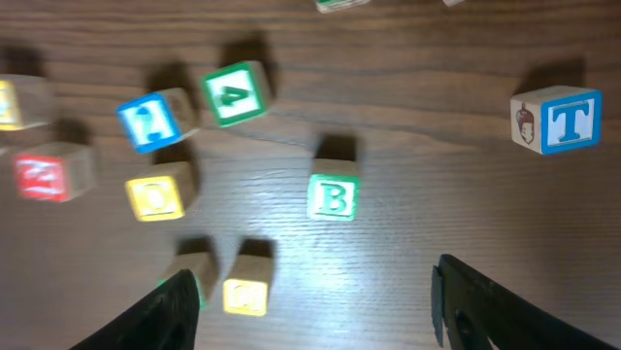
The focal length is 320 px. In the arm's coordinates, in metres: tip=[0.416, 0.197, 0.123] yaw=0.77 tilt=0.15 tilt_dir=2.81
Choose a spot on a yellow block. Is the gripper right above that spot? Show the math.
Yellow block: at (245, 291)
Where the gripper would land: (319, 183)
Offset right in the picture: about -0.051 m
Offset up in the picture: about -0.084 m
Picture right, in the arm's axes = (cos(yaw), sin(yaw)) = (cos(0.77), sin(0.77)) = (0.718, 0.696)
Picture up, in the arm's axes = (-sin(yaw), cos(yaw)) = (-0.696, 0.718)
Move = offset right * picture right + offset up * picture up = -0.051 * (0.718, 0.696) + (-0.084) * (-0.696, 0.718) = (0.022, -0.096) m
Goal = tip + move = (0.416, 0.197) + (0.022, -0.096) = (0.438, 0.101) m
Distance to move = sqrt(0.022^2 + (-0.096)^2) = 0.098 m
Lined up (within 0.02 m)? 0.098 >= 0.02, so no
